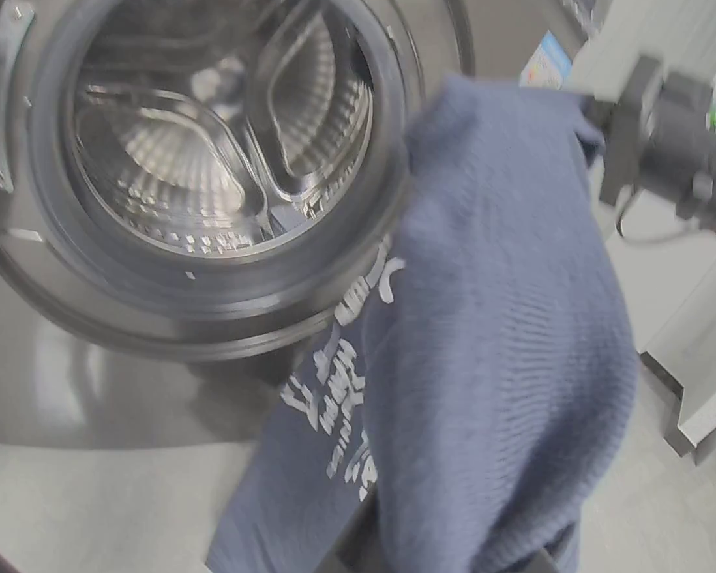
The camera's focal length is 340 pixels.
In the actual world, the spot at [708, 440] is how far from the spot at [166, 87]?
230.4 centimeters
I want to know how far the spot at [295, 340] is from the camera.
The spot at [295, 340] sits about 42.9 centimeters away.
Looking at this photo, what's the depth of the spot at [406, 17]?
Somewhere near 22.9 centimeters.
Estimate depth: the spot at [285, 186].
61.9 centimeters.
If I'm looking through this camera, how far away is the spot at [206, 460]?
50.3 centimeters, roughly.
